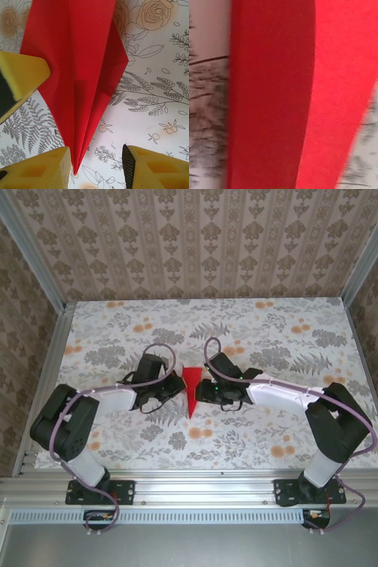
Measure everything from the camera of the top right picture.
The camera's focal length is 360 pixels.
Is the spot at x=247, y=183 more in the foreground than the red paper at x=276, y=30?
No.
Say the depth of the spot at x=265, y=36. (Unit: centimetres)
10.4cm.
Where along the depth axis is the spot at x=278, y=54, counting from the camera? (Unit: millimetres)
98mm.
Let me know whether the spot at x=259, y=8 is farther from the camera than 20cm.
No.
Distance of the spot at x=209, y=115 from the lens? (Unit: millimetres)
123mm.
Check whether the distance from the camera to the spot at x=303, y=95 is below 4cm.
No.
